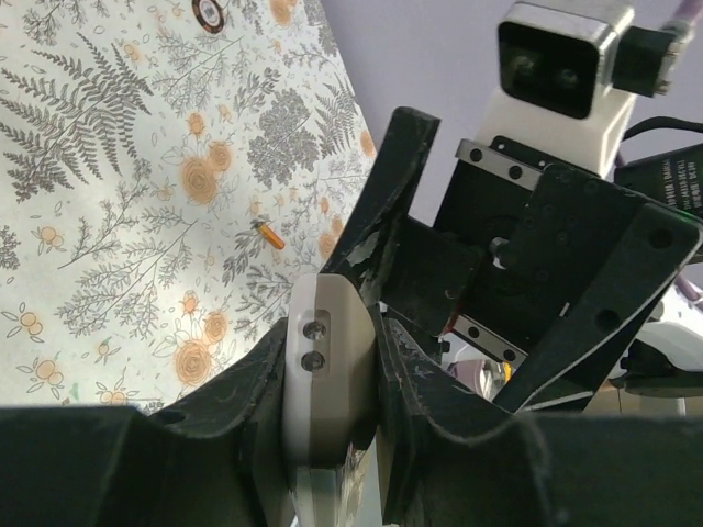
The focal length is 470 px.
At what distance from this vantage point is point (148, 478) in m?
0.040

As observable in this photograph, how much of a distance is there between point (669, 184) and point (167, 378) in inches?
15.13

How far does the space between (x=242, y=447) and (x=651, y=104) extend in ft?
2.414

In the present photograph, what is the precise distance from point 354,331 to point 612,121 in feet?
0.481

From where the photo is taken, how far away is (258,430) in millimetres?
69

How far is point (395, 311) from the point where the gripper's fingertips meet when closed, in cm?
10.3

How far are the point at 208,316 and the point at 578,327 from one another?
1.169ft

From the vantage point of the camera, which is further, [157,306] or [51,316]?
[157,306]

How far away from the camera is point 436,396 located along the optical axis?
3.30 inches

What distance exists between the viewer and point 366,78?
74.7 centimetres

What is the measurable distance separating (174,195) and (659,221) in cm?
38.0

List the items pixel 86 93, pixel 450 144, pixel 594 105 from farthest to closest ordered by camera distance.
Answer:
pixel 450 144 > pixel 86 93 > pixel 594 105

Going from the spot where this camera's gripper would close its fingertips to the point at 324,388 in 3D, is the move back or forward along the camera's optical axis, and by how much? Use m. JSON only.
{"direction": "back", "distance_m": 0.049}

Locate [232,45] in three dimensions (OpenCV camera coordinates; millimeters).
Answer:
(-129, -236, 510)

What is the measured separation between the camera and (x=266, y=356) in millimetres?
107

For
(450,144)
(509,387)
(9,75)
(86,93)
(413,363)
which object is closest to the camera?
(413,363)

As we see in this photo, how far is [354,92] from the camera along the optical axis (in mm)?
764

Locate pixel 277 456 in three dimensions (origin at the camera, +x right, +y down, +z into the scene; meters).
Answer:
(-0.014, 0.036, 0.088)

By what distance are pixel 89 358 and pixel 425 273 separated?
0.266m

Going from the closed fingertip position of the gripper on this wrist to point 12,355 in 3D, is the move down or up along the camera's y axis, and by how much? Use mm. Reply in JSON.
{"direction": "down", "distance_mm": 40}

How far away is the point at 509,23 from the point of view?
0.177 meters

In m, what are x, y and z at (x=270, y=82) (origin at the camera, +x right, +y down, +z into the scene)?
(-0.096, -0.215, 0.562)

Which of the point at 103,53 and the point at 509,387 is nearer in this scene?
the point at 509,387

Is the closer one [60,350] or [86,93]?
[60,350]

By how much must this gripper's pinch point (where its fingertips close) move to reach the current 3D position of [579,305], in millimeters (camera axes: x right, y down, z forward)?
(85, -5, 20)

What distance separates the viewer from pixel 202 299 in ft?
1.459

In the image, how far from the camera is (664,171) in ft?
0.769
